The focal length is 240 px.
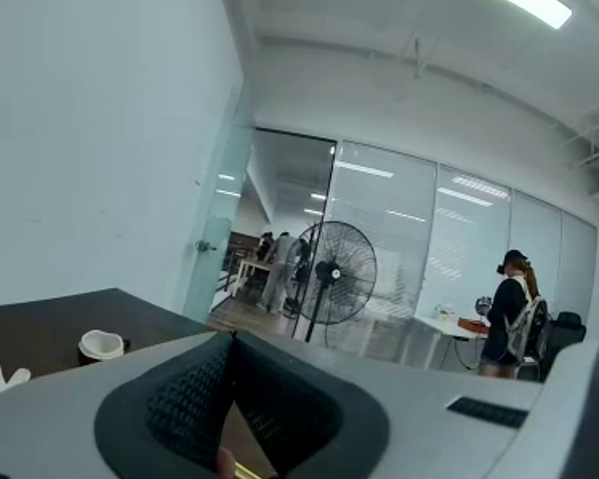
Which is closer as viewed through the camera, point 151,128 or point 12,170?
point 12,170

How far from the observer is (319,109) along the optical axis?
2.654m

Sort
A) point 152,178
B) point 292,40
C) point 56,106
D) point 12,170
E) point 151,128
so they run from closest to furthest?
point 12,170
point 56,106
point 151,128
point 152,178
point 292,40

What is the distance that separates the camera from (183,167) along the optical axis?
1.277 meters

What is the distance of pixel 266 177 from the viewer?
11.385 ft

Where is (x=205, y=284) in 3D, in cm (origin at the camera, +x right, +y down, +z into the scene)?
(-82.7, 42.1, 205.2)

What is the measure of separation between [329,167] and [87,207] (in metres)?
2.751

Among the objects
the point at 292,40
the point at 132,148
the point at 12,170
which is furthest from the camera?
the point at 292,40

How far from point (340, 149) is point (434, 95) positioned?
4.998 ft

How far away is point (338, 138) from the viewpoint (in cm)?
266.0

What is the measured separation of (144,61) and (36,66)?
0.498 meters

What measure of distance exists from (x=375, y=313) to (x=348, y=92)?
2.555 metres

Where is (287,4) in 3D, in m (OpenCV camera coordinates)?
(0.039, -2.655, 2.063)

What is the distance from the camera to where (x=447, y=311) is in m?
2.543

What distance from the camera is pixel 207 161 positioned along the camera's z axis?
161.2 cm

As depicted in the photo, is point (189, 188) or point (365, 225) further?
point (365, 225)

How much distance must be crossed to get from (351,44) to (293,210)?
2307 mm

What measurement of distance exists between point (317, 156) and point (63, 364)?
3.129 meters

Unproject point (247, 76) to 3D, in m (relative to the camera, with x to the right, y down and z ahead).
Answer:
(-0.560, -2.059, 2.596)

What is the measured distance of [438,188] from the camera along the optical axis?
107.95 inches

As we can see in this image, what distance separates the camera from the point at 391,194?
106.67 inches

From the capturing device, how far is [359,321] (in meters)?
2.686
